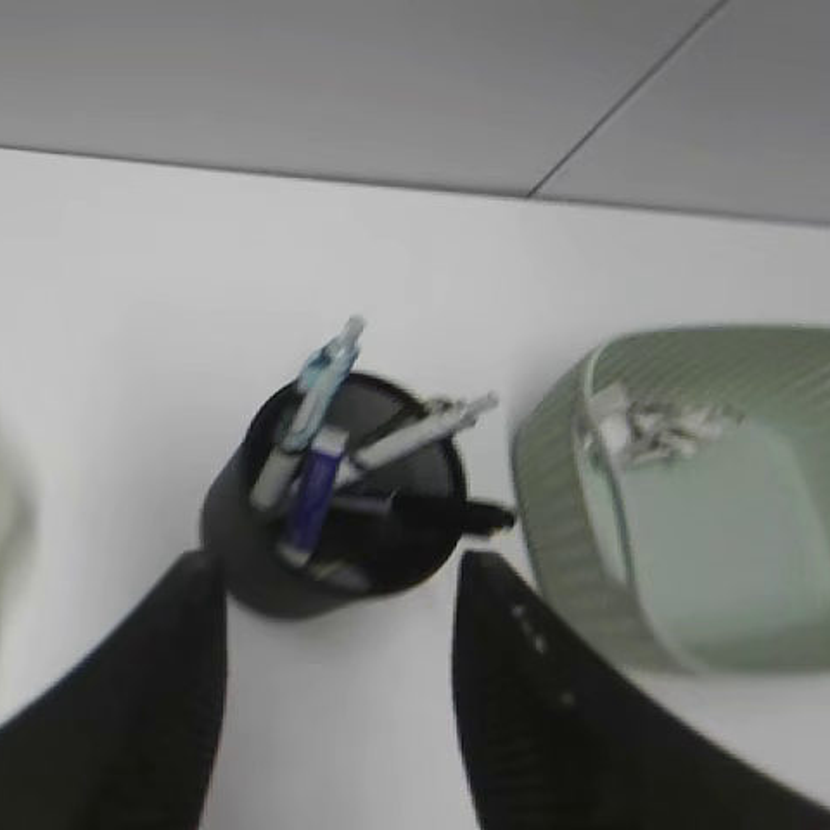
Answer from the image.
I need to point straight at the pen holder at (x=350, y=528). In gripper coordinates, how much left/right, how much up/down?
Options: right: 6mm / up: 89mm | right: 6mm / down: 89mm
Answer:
right: 6mm / down: 89mm
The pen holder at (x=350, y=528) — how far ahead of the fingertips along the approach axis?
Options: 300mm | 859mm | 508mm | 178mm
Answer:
178mm
